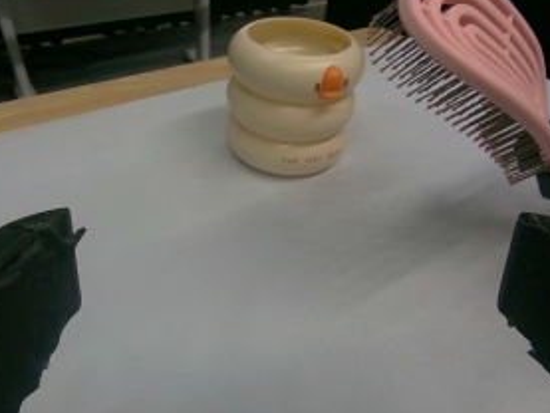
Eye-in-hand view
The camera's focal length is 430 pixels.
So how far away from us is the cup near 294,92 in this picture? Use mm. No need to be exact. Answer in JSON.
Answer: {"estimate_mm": 299}
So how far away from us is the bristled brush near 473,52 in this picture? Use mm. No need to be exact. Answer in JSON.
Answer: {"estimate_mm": 174}
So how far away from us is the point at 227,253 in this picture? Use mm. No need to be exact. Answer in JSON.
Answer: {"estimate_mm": 285}
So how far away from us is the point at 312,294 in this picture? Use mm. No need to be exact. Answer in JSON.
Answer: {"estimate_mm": 267}
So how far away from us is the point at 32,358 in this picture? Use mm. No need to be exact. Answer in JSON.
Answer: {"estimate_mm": 69}
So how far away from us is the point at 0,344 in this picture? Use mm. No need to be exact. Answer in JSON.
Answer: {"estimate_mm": 62}
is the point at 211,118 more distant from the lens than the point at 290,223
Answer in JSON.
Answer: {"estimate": true}
